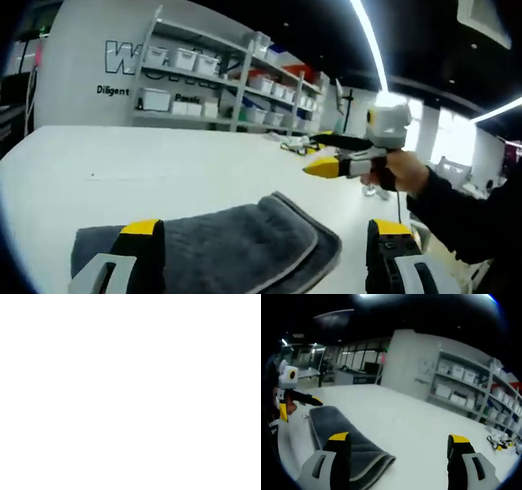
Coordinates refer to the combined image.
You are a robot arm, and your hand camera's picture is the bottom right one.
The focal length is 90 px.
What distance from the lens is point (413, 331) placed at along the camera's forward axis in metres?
2.356

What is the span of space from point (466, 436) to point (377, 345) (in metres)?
4.434

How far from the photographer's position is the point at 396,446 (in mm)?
272

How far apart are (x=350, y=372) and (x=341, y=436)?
2586mm

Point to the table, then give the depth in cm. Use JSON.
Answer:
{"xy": [415, 429], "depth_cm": 40.5}

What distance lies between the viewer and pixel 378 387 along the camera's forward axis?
115.2 centimetres

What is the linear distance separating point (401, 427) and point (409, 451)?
14.8 centimetres

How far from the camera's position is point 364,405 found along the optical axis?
0.515 meters

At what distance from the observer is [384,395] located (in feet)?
2.690

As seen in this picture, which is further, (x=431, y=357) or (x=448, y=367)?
(x=431, y=357)

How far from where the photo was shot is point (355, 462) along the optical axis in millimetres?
132

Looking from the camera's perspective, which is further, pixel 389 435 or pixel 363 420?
pixel 363 420

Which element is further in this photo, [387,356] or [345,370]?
[387,356]

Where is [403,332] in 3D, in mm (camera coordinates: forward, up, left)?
(2487, 2257, -258)

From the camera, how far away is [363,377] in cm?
241.8

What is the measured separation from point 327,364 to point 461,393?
5726 mm

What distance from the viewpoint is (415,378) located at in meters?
2.654

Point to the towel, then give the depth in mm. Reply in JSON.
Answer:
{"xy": [327, 418], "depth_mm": 244}

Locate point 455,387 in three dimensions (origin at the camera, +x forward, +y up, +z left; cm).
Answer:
(212.9, 26.2, -173.2)
